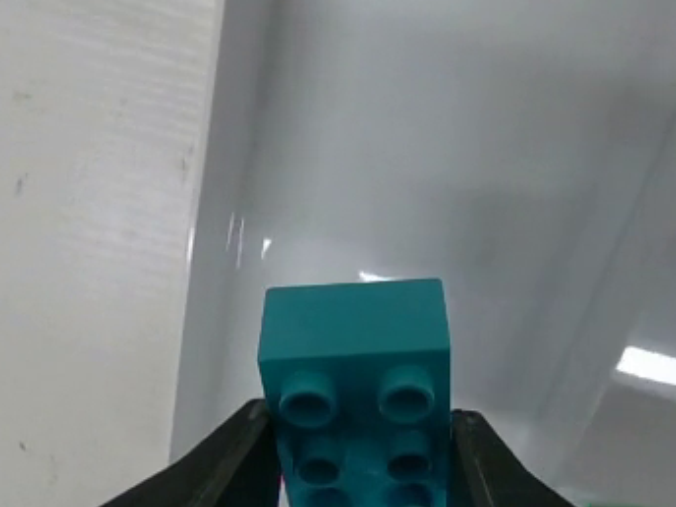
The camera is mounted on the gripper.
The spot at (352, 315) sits 132 mm from the camera.
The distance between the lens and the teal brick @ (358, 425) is 133 mm.
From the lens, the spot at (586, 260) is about 206 mm away.
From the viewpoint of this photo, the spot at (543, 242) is 206 mm away.
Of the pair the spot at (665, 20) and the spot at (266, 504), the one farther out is the spot at (665, 20).
